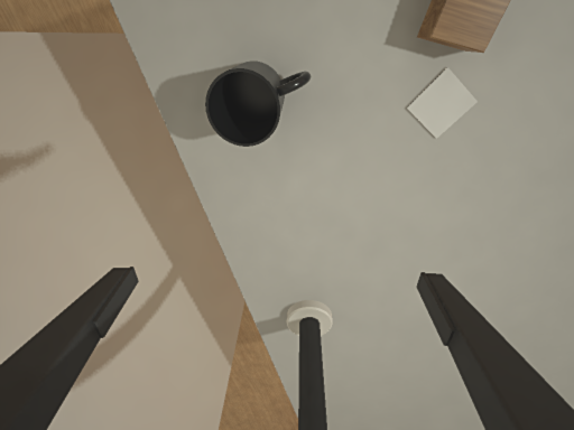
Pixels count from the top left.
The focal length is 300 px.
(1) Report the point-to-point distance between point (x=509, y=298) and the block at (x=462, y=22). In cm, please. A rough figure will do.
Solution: That's roughly 49 cm.
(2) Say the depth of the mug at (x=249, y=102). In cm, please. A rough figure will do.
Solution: That's 39 cm.
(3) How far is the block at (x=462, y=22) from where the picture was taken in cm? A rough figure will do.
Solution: I'd estimate 31 cm.
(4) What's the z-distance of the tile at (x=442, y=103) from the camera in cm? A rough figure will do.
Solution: That's 38 cm.
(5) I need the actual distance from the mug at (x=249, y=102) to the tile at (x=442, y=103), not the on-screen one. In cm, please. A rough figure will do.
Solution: I'd say 25 cm.
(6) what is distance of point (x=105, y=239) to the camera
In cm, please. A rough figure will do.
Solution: It's roughly 74 cm from the lens.
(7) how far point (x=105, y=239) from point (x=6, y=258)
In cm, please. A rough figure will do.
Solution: Around 23 cm, point to point.
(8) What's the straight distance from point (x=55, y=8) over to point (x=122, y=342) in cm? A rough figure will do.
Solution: About 114 cm, straight-line.
